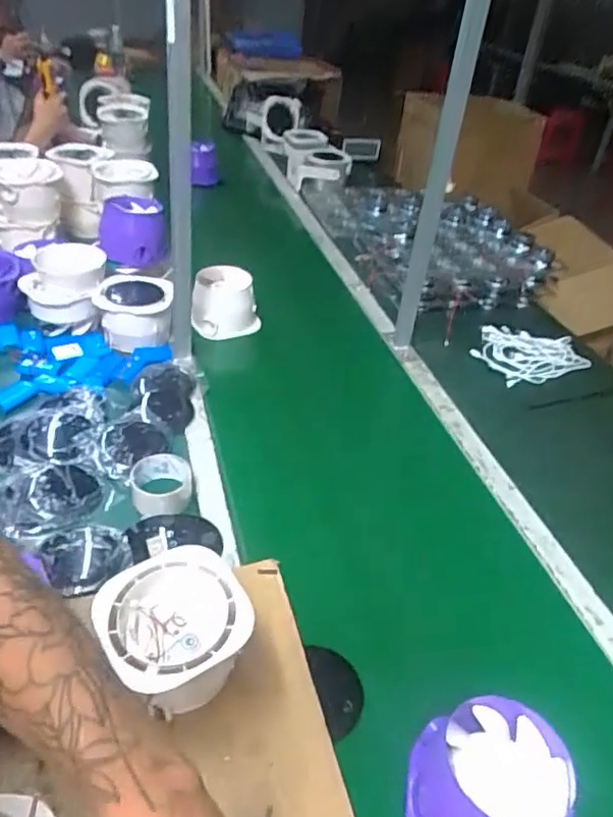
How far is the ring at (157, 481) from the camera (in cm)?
84.6
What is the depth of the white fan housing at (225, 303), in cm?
126.1
